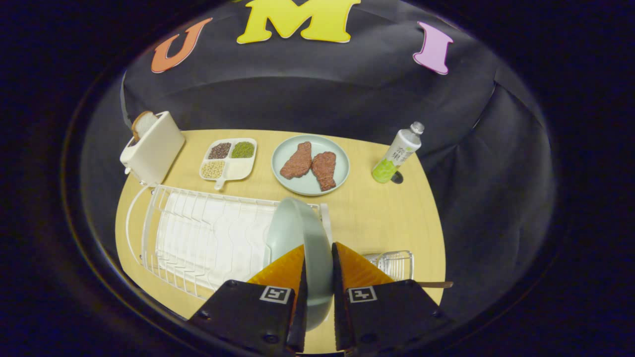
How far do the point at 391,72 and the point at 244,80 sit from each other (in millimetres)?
491

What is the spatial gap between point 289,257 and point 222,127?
0.68 meters

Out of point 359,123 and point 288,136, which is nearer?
point 288,136

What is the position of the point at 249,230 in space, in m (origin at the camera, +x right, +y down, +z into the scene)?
(-0.154, 0.115, 0.300)

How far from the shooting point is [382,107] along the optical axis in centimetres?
50.4

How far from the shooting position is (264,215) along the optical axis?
0.33 meters

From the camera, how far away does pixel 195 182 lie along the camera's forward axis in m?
0.34

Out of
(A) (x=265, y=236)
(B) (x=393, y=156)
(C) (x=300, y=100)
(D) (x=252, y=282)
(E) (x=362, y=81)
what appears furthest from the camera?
(C) (x=300, y=100)

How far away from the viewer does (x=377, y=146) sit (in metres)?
0.54

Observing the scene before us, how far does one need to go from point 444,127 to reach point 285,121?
27.82 inches

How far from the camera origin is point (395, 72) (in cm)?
36.0

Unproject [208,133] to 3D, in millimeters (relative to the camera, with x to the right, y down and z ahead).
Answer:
(-439, -220, 470)

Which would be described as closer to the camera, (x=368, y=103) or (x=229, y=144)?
(x=229, y=144)

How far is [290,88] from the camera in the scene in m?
0.43

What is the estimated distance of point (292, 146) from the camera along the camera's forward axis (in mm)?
457

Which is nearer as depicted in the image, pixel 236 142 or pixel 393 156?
pixel 393 156

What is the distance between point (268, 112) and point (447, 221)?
106.6cm

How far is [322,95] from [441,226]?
0.96 meters

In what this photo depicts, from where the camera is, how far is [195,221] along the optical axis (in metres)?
0.27

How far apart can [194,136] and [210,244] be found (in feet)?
1.58

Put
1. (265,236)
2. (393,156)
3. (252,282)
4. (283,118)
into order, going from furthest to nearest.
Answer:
(283,118)
(393,156)
(265,236)
(252,282)

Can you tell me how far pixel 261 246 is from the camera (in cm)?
28.7

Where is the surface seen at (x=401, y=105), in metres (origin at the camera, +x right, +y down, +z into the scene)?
(0.302, -0.340, 0.486)
